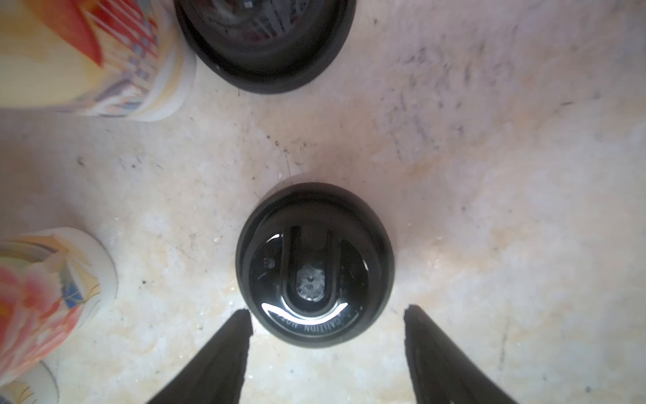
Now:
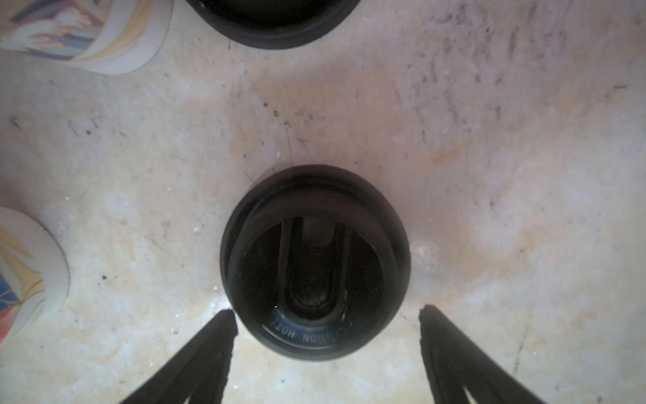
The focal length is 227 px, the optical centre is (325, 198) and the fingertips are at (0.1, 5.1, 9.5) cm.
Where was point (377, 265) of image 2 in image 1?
[362, 266]
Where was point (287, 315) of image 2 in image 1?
[291, 308]
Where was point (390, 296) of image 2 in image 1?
[376, 292]
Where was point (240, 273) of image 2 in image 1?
[251, 276]
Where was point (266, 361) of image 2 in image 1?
[277, 353]
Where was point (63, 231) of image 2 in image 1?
[113, 245]
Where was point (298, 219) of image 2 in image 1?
[297, 228]
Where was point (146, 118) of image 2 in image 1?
[177, 153]
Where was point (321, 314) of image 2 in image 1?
[319, 307]
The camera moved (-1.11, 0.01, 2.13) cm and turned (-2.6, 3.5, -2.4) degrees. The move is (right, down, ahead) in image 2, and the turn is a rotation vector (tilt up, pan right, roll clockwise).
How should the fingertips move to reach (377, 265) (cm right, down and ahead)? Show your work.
Match in image 1: (362, 266)
Lens distortion: small
Without the rotation = (362, 266) rotated by (2.6, -3.5, 2.4) degrees = (345, 256)
Parallax in x = 345 − 377 = -32 px
Pixels from centre = 345 − 325 = 20 px
Depth = (focal length × move right − pixels from centre × move ahead) ÷ parallax = (227 × (-1.11) − 20 × 2.13) ÷ (-32) = (-251.97 − 42.6) ÷ (-32) = -294.57 ÷ (-32) = 9.2 cm
Right of the camera ≈ 2.1 cm
Down from the camera ≈ 2.5 cm
From the fingertips = (right, down, depth) − fingertips = (2.1, 2.5, 9.2) − (0.1, 5.1, 9.5) = (2.0, -2.6, -0.3) cm
Between the fingers? no
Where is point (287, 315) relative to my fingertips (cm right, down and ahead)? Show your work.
Match in image 1: (291, 308)
Lens distortion: small
Without the rotation = (291, 308) rotated by (2.6, -3.5, 2.4) degrees = (273, 295)
Parallax in y = 295 − 315 = -20 px
Pixels from centre = 295 − 198 = 97 px
Depth = (focal length × move down − pixels from centre × move ahead) ÷ parallax = (227 × 0.01 − 97 × 2.13) ÷ (-20) = (2.27 − 206.61) ÷ (-20) = -204.34 ÷ (-20) = 10.2 cm
Right of the camera ≈ -1.7 cm
Down from the camera ≈ 4.9 cm
From the fingertips = (right, down, depth) − fingertips = (-1.7, 4.9, 10.2) − (0.1, 5.1, 9.5) = (-1.8, -0.2, 0.7) cm
Between the fingers? maybe
